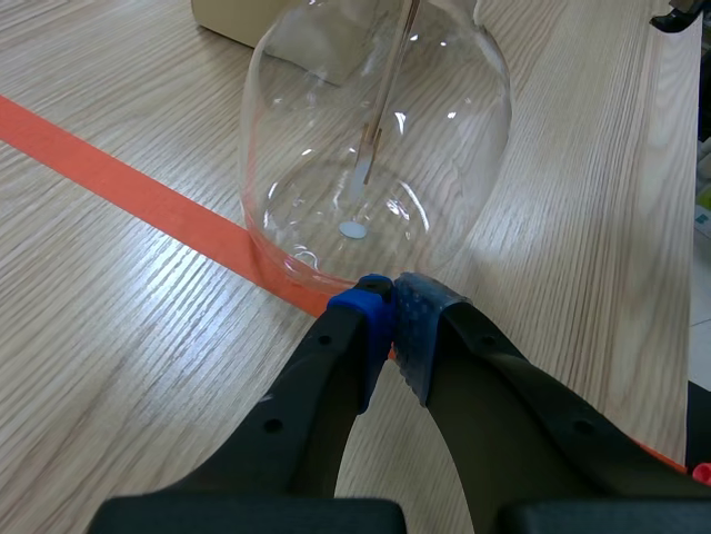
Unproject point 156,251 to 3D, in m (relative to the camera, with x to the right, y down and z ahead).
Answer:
(-0.081, -0.010, 0.174)

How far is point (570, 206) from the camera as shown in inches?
9.18

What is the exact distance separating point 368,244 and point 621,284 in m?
0.125

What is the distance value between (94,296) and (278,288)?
0.067m

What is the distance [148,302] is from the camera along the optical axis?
0.162m

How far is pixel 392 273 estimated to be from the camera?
0.189m

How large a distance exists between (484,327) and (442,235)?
115mm

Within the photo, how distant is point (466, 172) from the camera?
23.1 centimetres

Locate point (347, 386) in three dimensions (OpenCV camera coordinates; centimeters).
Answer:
(-0.2, 2.3, 9.2)

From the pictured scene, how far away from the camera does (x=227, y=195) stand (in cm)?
19.5

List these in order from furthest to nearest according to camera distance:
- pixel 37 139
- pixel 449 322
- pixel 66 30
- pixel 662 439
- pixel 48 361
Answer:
pixel 66 30
pixel 37 139
pixel 662 439
pixel 48 361
pixel 449 322

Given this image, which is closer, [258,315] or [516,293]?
[258,315]

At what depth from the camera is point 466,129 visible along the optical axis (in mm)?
251

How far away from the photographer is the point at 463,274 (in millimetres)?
196

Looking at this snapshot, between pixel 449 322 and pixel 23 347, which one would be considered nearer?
pixel 449 322

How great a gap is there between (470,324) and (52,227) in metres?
0.167

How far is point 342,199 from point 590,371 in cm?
13.0

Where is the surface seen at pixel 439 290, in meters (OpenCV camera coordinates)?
(0.020, 0.004, 0.110)

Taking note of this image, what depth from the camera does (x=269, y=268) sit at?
179mm

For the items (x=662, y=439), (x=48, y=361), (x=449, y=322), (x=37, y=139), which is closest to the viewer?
(x=449, y=322)

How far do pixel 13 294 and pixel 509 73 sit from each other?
0.301 meters

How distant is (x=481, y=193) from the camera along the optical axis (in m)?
0.225

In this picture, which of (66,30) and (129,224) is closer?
(129,224)
